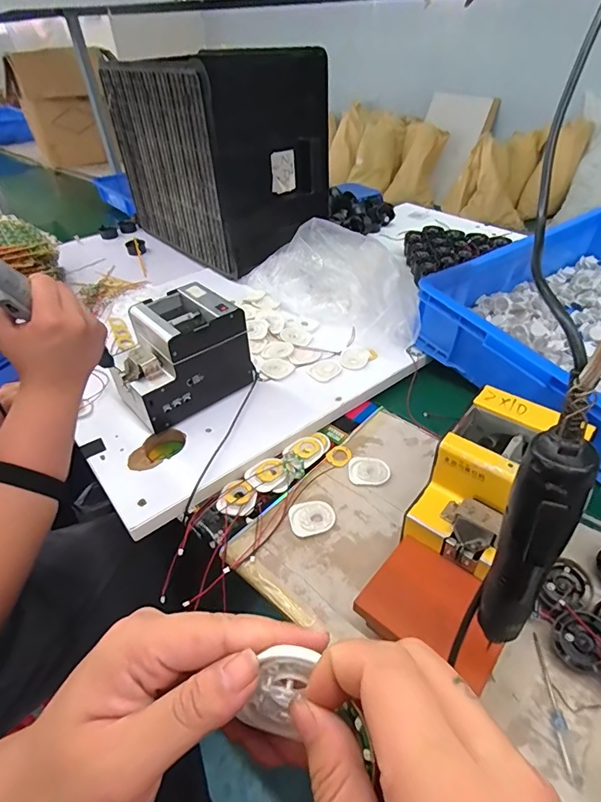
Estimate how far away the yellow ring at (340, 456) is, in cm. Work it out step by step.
Edge pixels: (330, 465), (348, 448)
True span ≈ 3.6 cm
Span in the image = √((348 − 330)² + (465 − 448)²) = 25 px
Focal length ≈ 440 px
Depth = focal length × true span ÷ span in the image = 440 × 3.6 ÷ 25 = 63.4 cm
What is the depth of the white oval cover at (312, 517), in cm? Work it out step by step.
Edge pixels: (288, 519), (336, 519)
True span ≈ 6.2 cm
Span in the image = 336 − 288 = 48 px
Depth = focal length × true span ÷ span in the image = 440 × 6.2 ÷ 48 = 56.8 cm
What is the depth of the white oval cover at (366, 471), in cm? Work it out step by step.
Edge pixels: (347, 471), (390, 471)
True span ≈ 6.2 cm
Span in the image = 390 − 347 = 43 px
Depth = focal length × true span ÷ span in the image = 440 × 6.2 ÷ 43 = 63.4 cm
